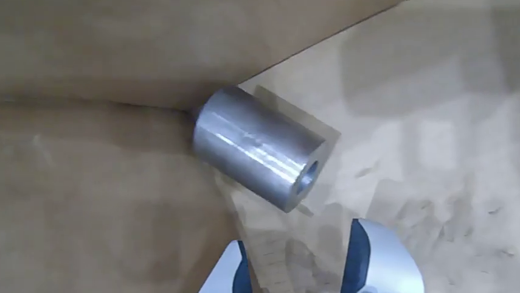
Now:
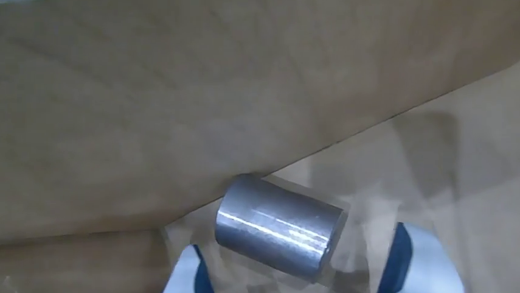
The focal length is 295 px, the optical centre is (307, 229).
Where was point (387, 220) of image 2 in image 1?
[443, 115]
